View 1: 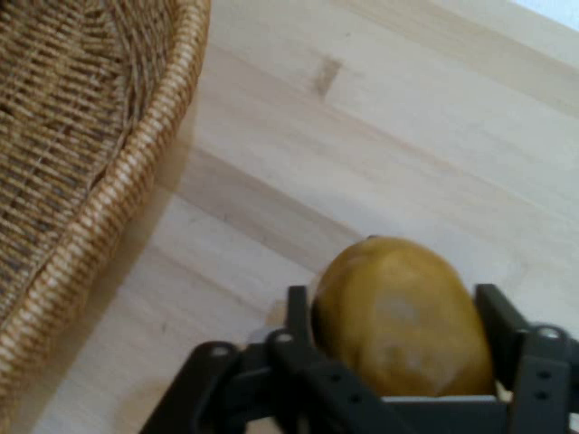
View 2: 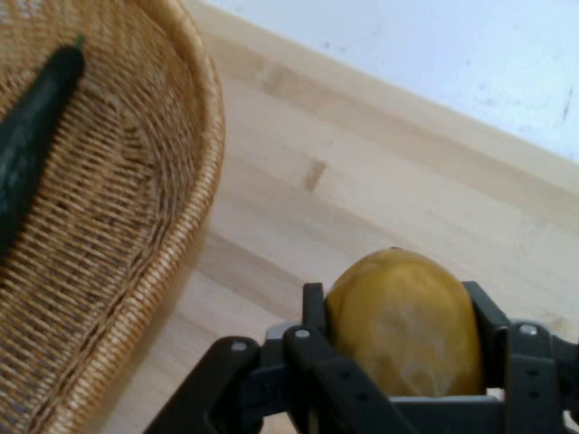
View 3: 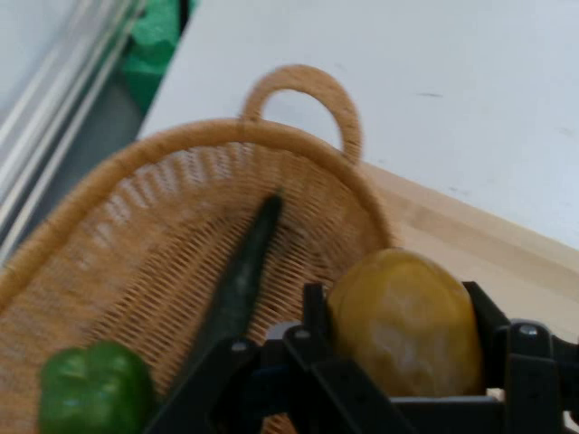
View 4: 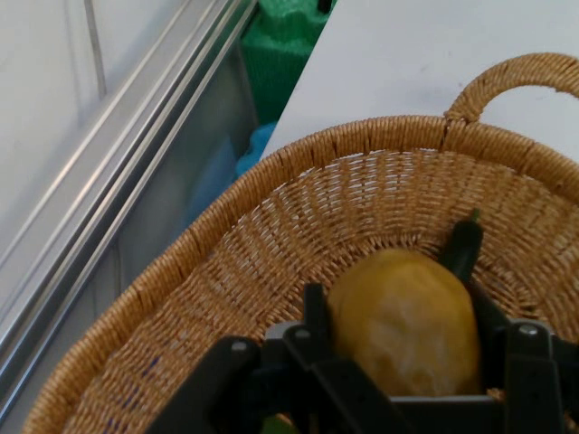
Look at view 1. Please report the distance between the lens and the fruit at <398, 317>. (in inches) 5.9
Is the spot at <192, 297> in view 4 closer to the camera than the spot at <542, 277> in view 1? no
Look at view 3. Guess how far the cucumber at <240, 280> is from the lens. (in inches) 16.1
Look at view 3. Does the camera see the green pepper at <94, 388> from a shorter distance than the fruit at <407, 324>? no
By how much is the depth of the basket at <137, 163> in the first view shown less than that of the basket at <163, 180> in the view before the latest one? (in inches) 12.0
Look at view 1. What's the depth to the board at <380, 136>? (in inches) 9.6
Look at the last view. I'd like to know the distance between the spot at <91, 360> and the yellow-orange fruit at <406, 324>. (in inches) 7.9
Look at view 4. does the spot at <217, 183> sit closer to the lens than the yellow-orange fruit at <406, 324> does no
